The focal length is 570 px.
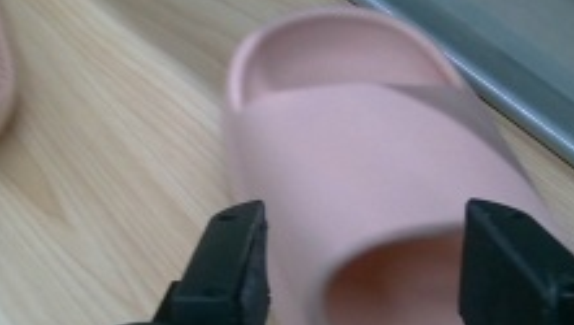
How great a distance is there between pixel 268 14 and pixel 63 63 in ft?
0.33

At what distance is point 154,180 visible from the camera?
244mm

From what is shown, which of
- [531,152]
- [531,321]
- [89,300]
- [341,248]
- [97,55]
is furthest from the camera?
[97,55]

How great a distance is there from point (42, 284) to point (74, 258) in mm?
15

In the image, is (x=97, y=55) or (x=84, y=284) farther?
(x=97, y=55)

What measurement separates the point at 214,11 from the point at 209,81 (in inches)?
1.62

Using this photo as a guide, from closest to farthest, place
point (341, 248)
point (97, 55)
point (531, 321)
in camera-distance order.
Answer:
point (531, 321) < point (341, 248) < point (97, 55)

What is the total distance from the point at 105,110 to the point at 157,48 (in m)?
0.04

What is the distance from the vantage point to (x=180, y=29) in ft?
0.92

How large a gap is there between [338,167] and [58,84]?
0.17 metres

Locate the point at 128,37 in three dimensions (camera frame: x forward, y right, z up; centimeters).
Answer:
(28.0, -7.5, 5.9)

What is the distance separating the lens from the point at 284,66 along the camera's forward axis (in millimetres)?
227

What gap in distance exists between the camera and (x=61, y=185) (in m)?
0.24

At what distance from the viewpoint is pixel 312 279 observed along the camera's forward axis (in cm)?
14.4

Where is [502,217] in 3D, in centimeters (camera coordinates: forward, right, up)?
(9.2, 3.6, -0.9)

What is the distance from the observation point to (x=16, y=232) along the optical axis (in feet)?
0.77

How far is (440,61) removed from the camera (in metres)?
0.22

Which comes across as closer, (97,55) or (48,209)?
(48,209)

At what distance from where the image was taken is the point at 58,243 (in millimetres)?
233

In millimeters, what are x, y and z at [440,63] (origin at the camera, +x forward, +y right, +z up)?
(219, 60, 38)

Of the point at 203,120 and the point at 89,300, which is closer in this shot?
the point at 89,300

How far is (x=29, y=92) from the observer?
10.56 inches

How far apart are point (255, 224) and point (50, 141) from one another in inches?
7.40
